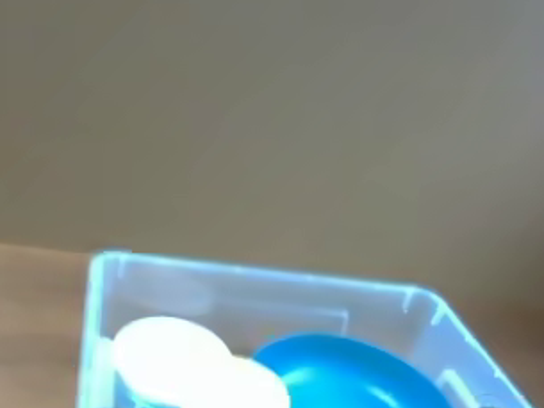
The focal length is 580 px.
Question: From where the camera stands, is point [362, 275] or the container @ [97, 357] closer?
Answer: the container @ [97, 357]

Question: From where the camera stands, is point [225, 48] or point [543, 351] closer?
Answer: point [225, 48]

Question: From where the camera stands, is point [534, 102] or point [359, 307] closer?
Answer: point [359, 307]

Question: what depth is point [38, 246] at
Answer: about 78.1 cm

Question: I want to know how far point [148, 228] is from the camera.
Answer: about 80.7 cm

